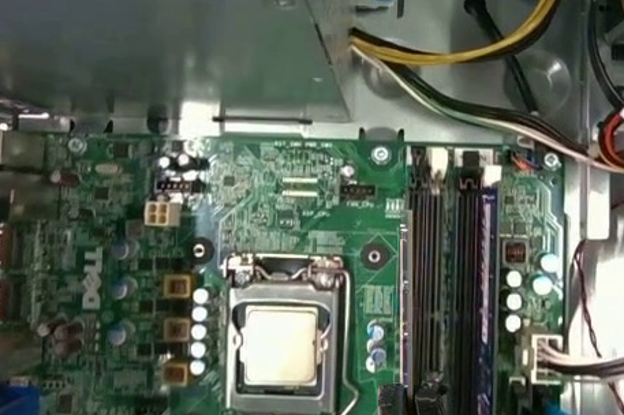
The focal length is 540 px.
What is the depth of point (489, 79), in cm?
24.4
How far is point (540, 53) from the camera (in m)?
0.245
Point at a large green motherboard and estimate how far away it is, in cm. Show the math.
Location: (224, 296)
Edges: (27, 324), (563, 324)
Span in pixels = 563 - 27 = 536 px
Physical span ≈ 23.0 cm
Distance from the camera = focal length · physical span / span in pixels = 540 · 23.0 / 536 = 23.2 cm
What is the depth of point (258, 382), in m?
0.224
